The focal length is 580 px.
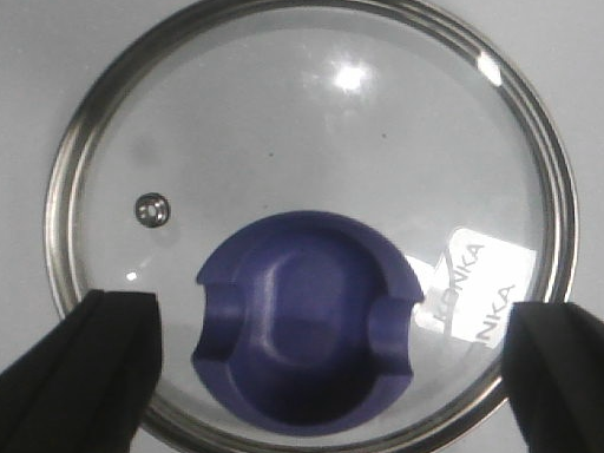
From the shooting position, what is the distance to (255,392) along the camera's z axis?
15.3 cm

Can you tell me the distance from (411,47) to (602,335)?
0.386ft

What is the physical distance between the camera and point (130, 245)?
20.3 centimetres

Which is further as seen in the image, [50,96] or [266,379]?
[50,96]

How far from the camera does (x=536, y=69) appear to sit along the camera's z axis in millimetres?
182

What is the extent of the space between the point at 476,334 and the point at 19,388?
0.166 meters

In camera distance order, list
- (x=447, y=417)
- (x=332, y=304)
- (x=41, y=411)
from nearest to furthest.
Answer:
(x=41, y=411)
(x=332, y=304)
(x=447, y=417)

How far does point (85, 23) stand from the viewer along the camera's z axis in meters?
0.183

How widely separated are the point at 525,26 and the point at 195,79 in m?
0.106

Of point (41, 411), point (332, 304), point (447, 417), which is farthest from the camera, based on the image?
point (447, 417)

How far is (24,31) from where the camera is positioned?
18.5 cm

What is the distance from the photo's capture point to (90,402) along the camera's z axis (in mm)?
76

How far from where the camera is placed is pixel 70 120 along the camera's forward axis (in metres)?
0.191

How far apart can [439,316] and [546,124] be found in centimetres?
7.6

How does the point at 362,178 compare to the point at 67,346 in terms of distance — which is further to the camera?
the point at 362,178

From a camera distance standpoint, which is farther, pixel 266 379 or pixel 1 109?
pixel 1 109

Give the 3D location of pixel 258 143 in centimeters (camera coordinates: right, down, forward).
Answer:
(-1.4, -2.8, 19.2)

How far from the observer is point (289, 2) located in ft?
0.583

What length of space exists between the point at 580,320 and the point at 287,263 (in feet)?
0.246

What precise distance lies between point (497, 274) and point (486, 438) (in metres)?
0.067

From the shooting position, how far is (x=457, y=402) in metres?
0.217

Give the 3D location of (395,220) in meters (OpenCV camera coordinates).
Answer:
(0.032, -0.002, 0.198)

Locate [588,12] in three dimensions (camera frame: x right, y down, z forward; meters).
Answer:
(0.090, -0.067, 0.176)
